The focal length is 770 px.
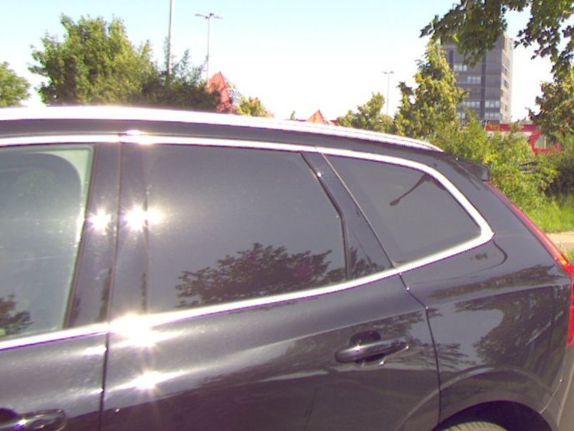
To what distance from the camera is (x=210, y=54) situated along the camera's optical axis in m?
15.9

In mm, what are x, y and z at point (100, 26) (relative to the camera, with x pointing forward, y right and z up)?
(34993, -8118, 8070)

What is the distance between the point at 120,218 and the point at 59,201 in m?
0.24

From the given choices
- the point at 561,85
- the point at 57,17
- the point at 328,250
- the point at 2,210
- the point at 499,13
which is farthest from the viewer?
the point at 57,17

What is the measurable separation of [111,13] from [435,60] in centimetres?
1514

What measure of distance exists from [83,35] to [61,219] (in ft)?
116

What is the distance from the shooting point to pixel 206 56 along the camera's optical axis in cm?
1590

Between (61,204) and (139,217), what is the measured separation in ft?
0.86

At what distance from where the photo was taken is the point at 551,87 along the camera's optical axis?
1286 inches

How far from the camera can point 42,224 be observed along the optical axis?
7.17 feet

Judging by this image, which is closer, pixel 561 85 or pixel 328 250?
pixel 328 250

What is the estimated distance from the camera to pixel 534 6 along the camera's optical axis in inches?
317

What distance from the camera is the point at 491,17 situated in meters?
11.7

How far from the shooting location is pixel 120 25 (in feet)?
117

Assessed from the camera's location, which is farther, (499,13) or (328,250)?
(499,13)

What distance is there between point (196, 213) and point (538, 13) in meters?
7.13

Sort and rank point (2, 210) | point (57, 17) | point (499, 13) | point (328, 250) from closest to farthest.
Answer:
1. point (2, 210)
2. point (328, 250)
3. point (499, 13)
4. point (57, 17)

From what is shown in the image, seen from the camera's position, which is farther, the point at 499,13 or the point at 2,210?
the point at 499,13

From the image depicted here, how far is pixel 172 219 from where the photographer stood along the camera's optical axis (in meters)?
2.07

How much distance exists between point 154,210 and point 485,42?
40.7 ft

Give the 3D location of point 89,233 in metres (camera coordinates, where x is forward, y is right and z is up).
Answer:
(2.10, -0.51, -0.04)

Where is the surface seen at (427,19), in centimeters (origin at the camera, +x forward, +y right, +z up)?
(911, 170, 227)

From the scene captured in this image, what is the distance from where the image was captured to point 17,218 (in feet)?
8.66
